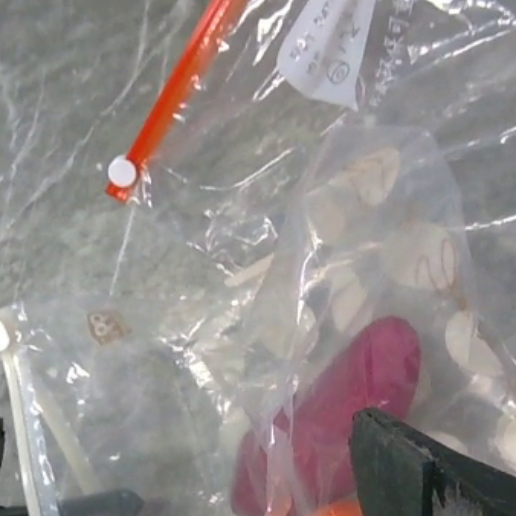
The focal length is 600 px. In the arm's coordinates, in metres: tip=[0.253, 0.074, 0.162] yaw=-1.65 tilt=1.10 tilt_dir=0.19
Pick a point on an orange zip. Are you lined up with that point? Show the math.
Orange zip: at (232, 9)
Going straight down, the gripper lands at: (345, 425)
Offset right in the picture ≈ -0.030 m
Offset up in the picture ≈ 0.188 m
Picture right, in the arm's axes = (cos(yaw), sin(yaw)) = (cos(-1.65), sin(-1.65)) = (-0.079, -0.997)
Picture up, in the arm's axes = (-sin(yaw), cos(yaw)) = (0.997, -0.079)
Move = offset right × picture right + offset up × picture up = -0.030 × (-0.079, -0.997) + 0.188 × (0.997, -0.079) = (0.190, 0.015) m
Goal = tip + move = (0.253, 0.074) + (0.190, 0.015) = (0.443, 0.089) m
Length of the move = √(0.190² + 0.015²) = 0.191 m
Lined up (within 0.02 m)? 0.191 ≥ 0.02, so no
